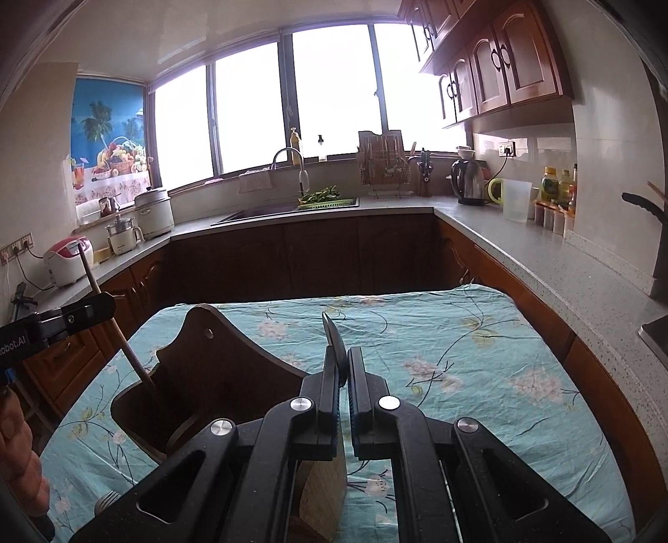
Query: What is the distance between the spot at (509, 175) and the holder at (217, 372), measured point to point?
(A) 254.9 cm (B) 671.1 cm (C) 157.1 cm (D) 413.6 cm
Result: C
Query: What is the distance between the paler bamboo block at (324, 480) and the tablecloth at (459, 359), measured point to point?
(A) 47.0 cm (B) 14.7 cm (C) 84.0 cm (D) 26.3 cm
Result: D
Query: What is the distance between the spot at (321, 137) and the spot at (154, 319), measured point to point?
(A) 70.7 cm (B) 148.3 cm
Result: B
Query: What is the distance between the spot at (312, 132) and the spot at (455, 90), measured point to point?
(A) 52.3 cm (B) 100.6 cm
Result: B
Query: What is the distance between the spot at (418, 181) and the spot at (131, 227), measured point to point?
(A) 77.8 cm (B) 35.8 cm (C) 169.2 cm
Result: C
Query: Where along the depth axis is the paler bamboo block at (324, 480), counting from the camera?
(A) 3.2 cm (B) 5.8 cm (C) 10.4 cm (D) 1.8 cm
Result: C
